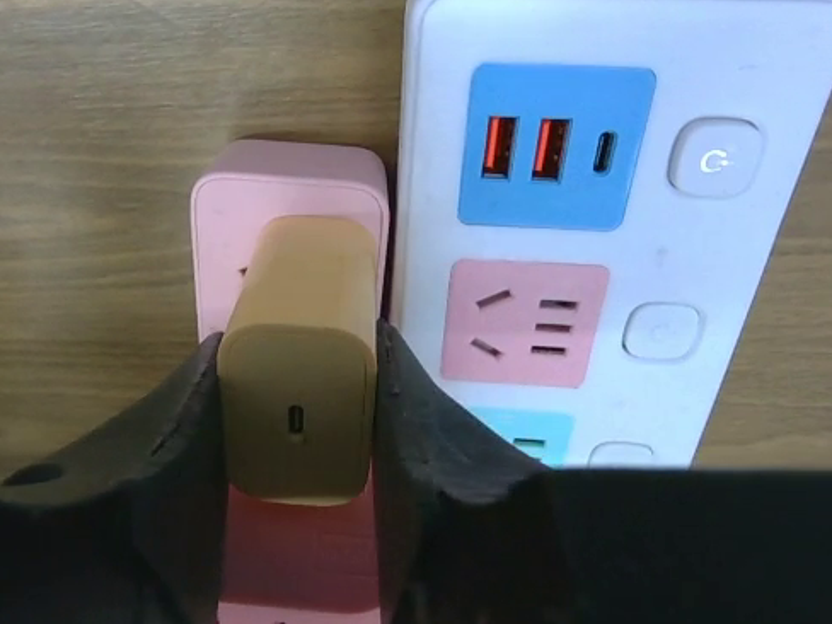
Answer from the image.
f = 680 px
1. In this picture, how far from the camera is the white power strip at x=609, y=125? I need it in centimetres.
about 12cm
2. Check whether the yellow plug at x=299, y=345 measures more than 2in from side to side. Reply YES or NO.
NO
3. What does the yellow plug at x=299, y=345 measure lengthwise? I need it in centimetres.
about 6cm
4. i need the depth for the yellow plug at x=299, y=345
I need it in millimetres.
about 110mm
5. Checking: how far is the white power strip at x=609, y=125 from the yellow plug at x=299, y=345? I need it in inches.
about 3in
